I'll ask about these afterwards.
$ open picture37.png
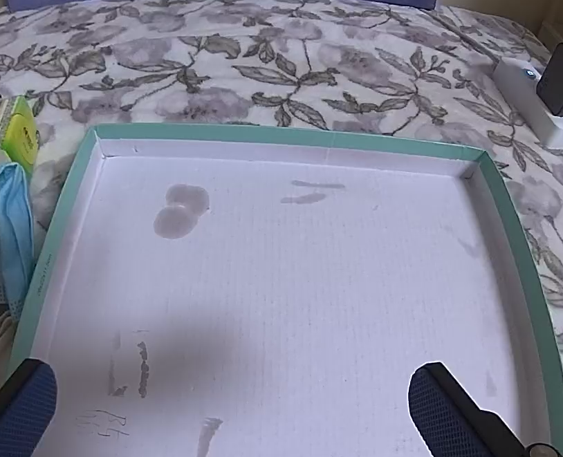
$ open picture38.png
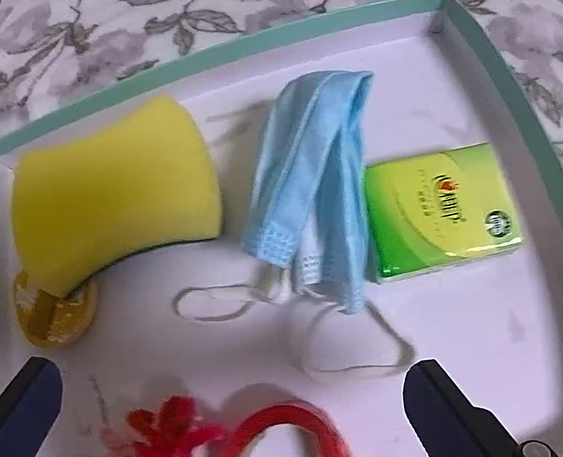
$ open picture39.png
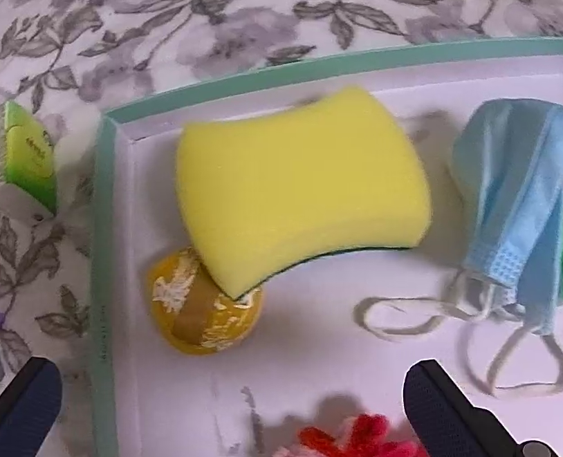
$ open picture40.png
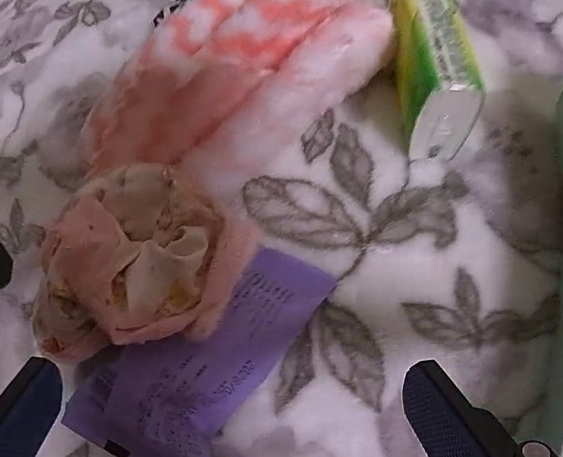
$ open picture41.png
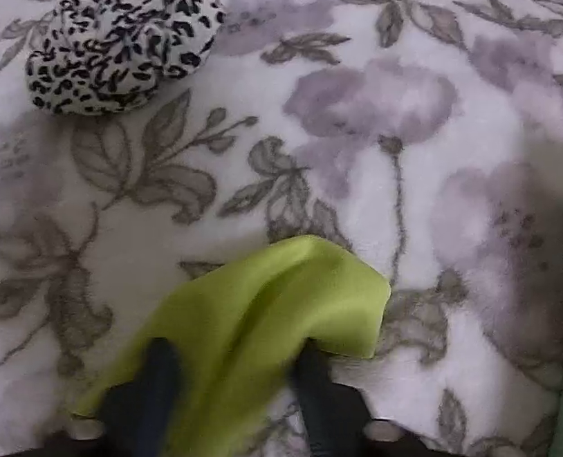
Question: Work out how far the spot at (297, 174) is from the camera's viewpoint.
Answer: 150 millimeters

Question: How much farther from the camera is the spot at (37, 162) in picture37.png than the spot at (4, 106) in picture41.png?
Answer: 112 millimeters

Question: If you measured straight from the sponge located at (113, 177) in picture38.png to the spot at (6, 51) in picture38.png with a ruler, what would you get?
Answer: 231 millimeters

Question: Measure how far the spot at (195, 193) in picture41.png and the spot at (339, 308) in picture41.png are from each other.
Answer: 69 millimeters

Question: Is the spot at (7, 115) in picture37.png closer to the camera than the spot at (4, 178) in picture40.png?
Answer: No

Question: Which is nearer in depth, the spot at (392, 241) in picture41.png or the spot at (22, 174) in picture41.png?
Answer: The spot at (392, 241) in picture41.png

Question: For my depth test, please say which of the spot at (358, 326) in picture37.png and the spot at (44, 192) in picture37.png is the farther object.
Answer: The spot at (44, 192) in picture37.png

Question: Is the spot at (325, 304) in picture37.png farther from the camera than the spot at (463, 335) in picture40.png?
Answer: Yes

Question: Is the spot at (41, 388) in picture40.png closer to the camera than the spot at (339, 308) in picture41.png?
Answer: Yes

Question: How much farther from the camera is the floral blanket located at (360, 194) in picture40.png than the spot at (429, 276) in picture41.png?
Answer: 31 millimeters

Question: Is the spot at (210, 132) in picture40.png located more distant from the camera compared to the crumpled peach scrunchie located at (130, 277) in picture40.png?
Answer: Yes

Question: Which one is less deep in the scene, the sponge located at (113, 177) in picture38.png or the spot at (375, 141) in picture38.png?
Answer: The sponge located at (113, 177) in picture38.png

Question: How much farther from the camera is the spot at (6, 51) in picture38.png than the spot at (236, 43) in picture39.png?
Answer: 37 millimeters

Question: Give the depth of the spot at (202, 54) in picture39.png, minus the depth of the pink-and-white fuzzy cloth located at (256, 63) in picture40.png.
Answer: 105 millimeters

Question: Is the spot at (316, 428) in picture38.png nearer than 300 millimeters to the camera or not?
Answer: Yes

